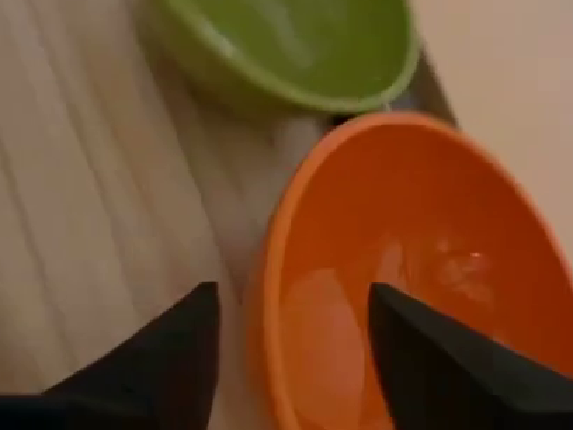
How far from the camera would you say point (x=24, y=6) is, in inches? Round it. 9 inches
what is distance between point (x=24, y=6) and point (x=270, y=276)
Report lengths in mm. 205 millimeters
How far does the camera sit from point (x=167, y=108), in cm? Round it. 27 centimeters
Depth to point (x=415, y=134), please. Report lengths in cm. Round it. 25 centimeters
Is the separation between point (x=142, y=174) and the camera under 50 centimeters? yes
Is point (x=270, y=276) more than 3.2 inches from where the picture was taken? yes
